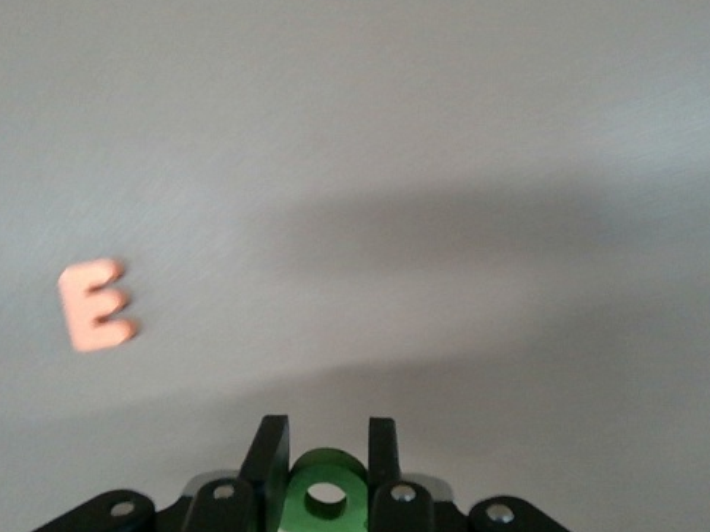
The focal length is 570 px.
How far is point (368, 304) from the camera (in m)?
0.218
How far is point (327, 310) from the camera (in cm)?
21.8
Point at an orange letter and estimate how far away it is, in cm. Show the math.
Position in the image: (89, 304)
Edges: (87, 262), (106, 347)
Size in pixels = √((106 - 87)² + (347 - 262)²) = 87 px
True size ≈ 3.2 cm
Depth = focal length × true size / size in pixels = 570 × 3.2 / 87 = 21.0 cm
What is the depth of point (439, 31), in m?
0.213
